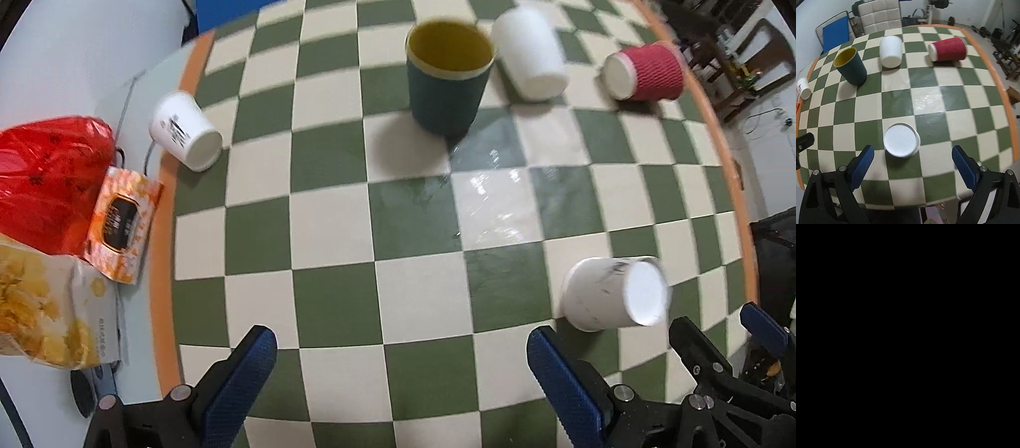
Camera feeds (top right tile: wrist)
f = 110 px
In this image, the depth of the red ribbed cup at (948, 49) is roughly 26.0 cm.
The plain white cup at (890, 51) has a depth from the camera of 26.1 cm.
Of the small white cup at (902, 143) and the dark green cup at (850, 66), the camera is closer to the small white cup.
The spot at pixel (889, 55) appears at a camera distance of 25.8 cm.
